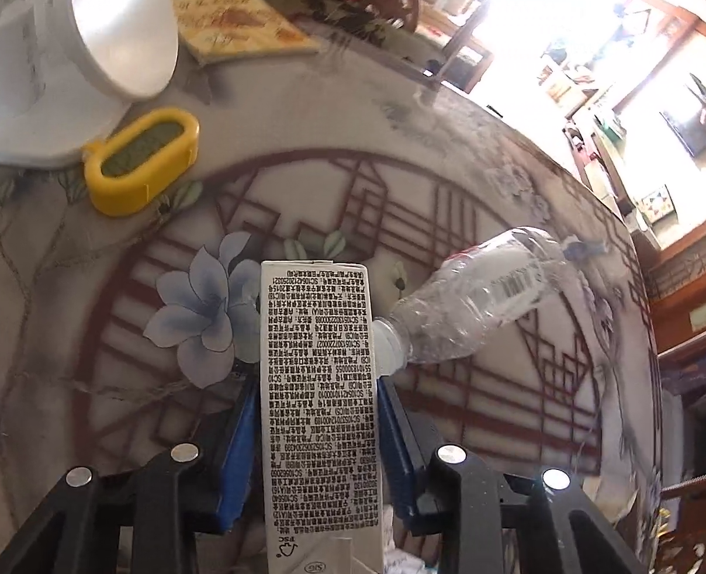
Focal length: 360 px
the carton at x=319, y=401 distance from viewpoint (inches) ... 4.3
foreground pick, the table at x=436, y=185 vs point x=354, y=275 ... point x=354, y=275
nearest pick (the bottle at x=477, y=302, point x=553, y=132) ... bottle at x=477, y=302
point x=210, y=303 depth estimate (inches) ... 7.3
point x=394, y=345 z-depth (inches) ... 7.5
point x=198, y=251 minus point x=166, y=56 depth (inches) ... -1.3
